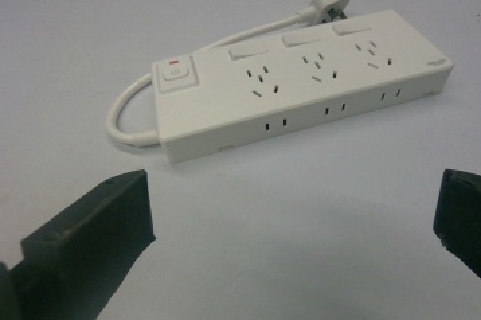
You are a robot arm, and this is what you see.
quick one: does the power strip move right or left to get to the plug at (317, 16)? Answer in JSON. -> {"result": "right"}
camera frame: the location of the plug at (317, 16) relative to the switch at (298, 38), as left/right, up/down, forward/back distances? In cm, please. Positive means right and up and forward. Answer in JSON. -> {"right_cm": 2.1, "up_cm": 3.3, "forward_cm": 3.1}
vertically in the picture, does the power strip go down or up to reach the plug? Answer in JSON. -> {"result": "up"}
